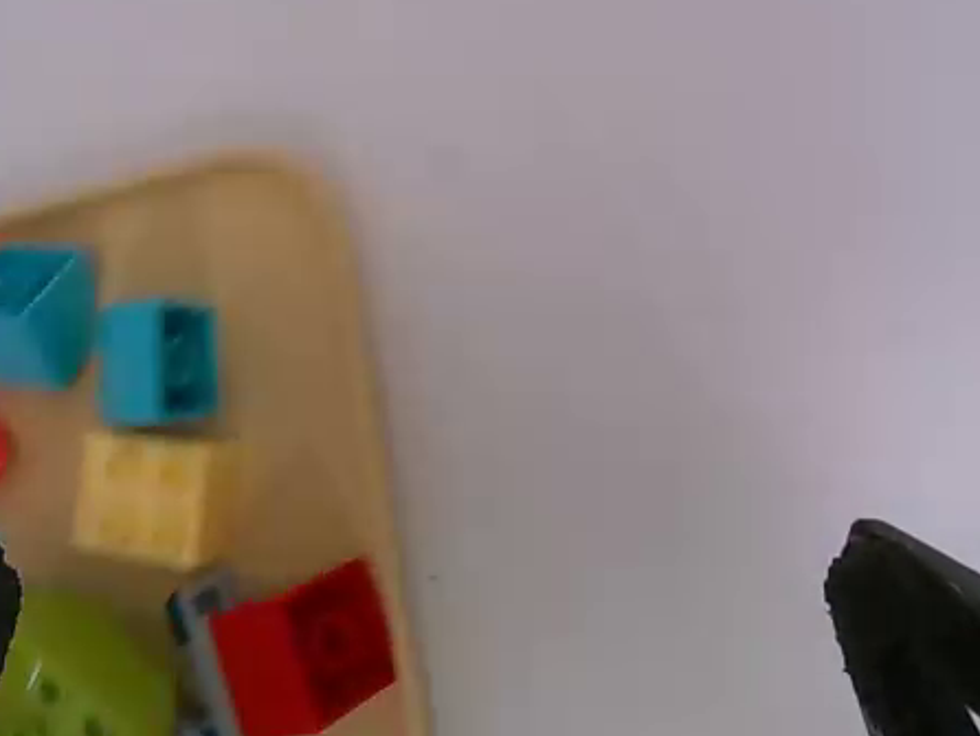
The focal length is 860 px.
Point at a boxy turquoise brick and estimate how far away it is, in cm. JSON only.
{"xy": [159, 365], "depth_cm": 22.1}
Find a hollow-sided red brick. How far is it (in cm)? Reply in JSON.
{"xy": [313, 649], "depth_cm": 20.2}
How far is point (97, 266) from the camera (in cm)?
26.3
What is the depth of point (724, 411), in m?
0.208
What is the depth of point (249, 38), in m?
0.260
